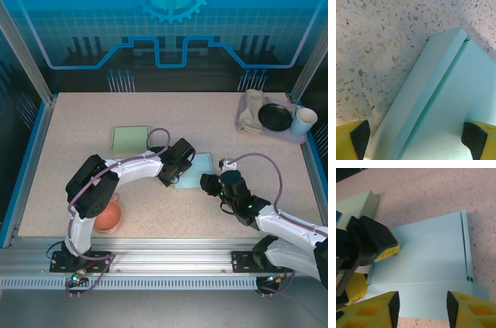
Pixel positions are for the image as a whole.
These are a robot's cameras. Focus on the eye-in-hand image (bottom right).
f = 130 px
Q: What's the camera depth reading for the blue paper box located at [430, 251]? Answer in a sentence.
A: The blue paper box located at [430, 251] sits 182 mm from the camera.
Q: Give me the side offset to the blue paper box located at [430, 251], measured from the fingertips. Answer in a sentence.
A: The lateral shift required before the jaws line up with the blue paper box located at [430, 251] is 11 mm to the right.
